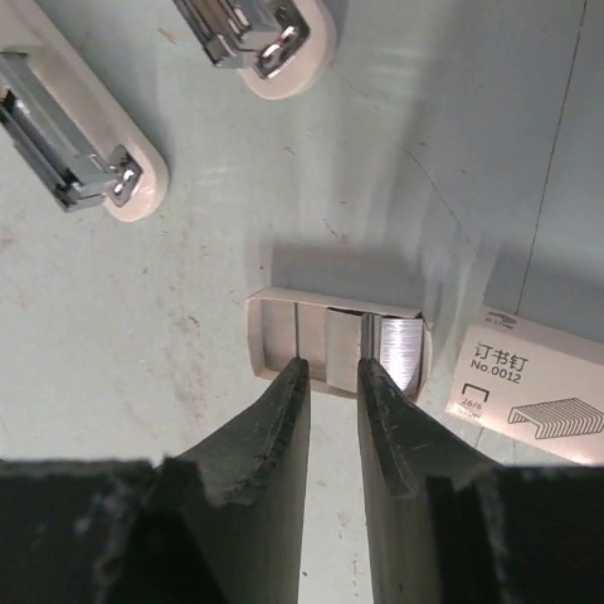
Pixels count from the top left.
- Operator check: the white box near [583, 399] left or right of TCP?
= right
